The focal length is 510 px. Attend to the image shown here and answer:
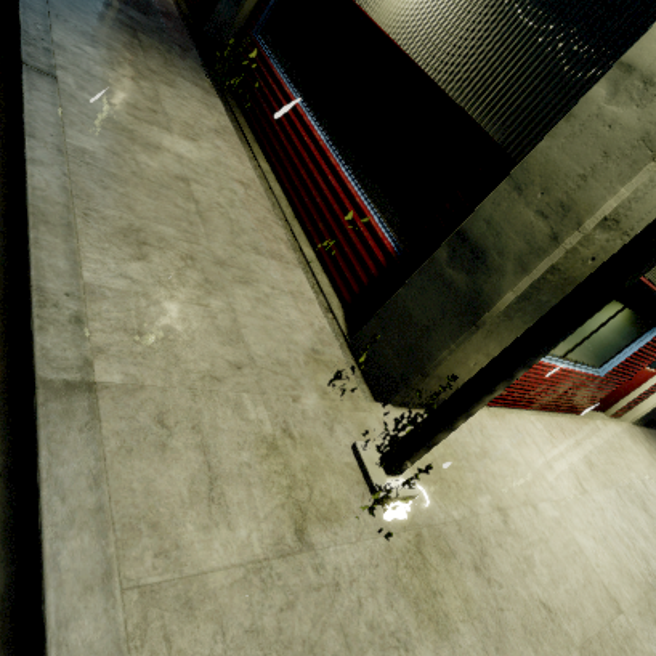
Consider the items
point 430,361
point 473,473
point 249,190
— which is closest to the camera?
point 430,361

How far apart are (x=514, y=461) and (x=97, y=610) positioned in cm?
489

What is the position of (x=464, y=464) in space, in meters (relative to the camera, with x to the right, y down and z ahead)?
(1.45, 1.42, 5.36)

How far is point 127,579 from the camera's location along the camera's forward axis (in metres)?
2.69

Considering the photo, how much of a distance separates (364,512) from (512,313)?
222 cm

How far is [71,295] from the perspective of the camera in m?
3.65

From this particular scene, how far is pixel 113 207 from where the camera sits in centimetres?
465

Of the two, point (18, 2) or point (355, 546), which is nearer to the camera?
point (355, 546)

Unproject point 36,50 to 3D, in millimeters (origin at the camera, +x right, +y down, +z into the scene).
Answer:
(-3122, -3005, 5654)

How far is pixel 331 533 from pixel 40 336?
2.28m

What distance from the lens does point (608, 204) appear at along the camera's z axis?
3.93 meters

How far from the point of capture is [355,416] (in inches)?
187

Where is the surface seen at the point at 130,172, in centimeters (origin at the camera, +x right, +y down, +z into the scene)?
(-194, -156, 522)

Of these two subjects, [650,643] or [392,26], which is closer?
[650,643]

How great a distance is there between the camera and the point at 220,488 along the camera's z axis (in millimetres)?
3367

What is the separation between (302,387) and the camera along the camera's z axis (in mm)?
4569

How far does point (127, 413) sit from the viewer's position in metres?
3.33

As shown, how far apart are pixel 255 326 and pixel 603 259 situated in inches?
129

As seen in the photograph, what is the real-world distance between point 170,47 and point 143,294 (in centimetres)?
642

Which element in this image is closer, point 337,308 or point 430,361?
point 430,361

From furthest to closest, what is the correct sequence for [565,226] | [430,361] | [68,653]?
[430,361] → [565,226] → [68,653]

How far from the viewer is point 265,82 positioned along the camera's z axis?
28.0 feet

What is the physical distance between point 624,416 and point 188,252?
9997 mm
